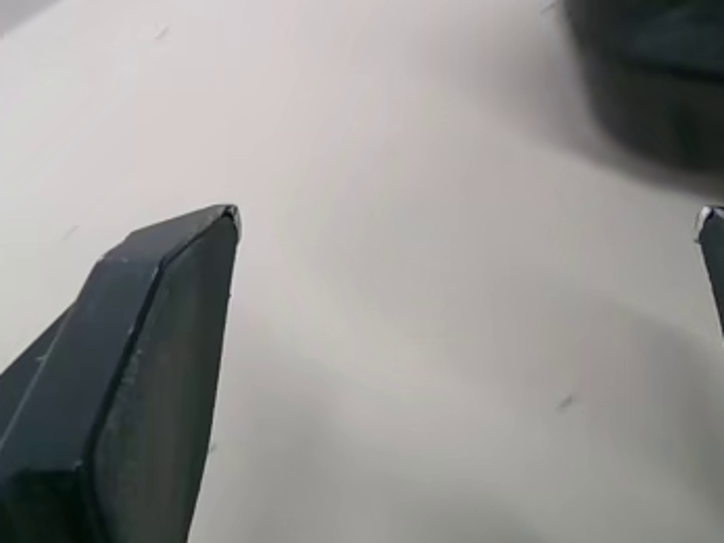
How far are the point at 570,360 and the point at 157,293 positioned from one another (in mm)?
74

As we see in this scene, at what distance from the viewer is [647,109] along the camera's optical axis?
5.74 inches

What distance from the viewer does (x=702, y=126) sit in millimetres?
141

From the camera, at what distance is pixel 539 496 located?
115 millimetres

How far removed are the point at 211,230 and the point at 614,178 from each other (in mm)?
88

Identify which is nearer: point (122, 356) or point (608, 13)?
point (122, 356)

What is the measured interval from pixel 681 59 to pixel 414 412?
74mm

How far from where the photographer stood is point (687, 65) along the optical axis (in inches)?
5.30

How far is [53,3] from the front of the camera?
30.3 centimetres

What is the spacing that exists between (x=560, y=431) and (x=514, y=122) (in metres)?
0.074

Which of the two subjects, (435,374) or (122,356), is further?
(435,374)

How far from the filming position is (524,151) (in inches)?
6.46

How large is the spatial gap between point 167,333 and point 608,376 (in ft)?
0.239

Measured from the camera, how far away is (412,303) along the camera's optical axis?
14.6 cm

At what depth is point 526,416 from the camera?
4.90 inches

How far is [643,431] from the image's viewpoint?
0.378 ft

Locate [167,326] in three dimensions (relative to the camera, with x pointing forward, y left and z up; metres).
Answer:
(0.077, 0.018, -0.005)

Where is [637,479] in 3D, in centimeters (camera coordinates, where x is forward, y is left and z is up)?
(11.1, -3.7, -2.8)

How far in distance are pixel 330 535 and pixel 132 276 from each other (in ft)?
0.187

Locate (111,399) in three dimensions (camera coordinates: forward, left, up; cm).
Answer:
(6.5, 1.9, -1.0)
